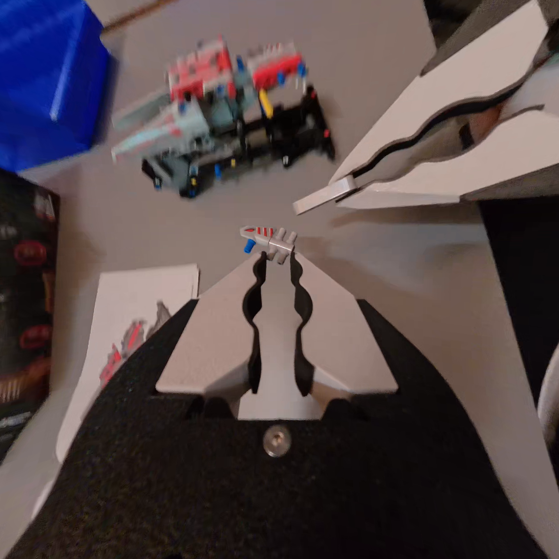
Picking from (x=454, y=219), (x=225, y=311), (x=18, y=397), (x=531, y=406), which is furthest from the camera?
(x=18, y=397)

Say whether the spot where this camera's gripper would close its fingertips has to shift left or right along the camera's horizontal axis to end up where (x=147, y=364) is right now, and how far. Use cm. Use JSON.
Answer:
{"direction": "left", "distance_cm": 3.9}

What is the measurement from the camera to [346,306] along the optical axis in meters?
0.093

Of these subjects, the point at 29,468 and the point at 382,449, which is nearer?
the point at 382,449

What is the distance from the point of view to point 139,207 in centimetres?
27.7

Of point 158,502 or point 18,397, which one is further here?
point 18,397

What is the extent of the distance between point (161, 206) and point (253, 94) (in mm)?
152

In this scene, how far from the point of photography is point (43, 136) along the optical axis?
296mm

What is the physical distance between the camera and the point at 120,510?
41 mm

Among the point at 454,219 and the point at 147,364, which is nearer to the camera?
the point at 147,364

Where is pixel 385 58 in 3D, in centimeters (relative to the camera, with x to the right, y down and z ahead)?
(10.3, -21.6, 23.0)

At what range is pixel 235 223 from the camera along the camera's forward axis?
0.236 meters

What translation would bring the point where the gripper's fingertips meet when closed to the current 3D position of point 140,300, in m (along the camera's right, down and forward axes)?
(-0.145, 0.037, 0.093)

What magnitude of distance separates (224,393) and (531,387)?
0.676ft

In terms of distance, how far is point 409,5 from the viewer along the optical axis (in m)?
0.236

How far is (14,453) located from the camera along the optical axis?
245 millimetres

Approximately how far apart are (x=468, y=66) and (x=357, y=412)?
0.150 metres

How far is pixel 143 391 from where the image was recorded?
6.3 centimetres

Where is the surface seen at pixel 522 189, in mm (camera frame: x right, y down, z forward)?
(109, -40, 105)

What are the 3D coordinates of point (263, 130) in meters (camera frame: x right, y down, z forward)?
(-0.017, -0.153, 0.242)

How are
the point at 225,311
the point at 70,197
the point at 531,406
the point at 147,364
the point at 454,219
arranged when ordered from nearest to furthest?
the point at 147,364, the point at 225,311, the point at 531,406, the point at 454,219, the point at 70,197

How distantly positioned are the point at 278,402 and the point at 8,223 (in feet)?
1.129

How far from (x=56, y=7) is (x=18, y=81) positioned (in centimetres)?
17.4

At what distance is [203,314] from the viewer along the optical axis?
3.48 inches

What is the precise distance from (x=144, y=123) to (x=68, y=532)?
0.840 feet

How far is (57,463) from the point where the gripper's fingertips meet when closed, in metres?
0.300

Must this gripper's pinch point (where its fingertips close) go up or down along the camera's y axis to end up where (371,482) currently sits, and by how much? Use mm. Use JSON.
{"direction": "down", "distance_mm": 53}
